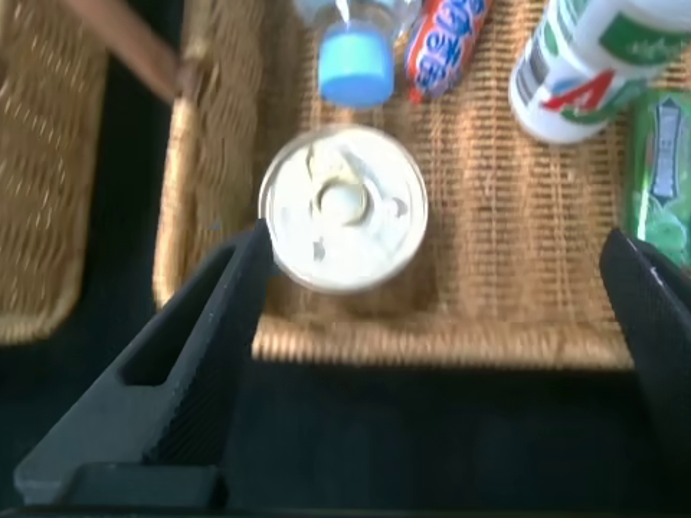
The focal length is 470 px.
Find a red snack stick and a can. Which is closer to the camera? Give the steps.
Red snack stick: at (446, 39), depth ≈ 20.7 cm
Can: at (344, 210), depth ≈ 17.7 cm
Depths: 17.7 < 20.7
Answer: can
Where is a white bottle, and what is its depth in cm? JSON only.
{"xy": [599, 61], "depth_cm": 15.9}
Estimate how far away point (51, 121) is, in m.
0.200
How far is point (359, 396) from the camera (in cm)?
21.6
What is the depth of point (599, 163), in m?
0.232
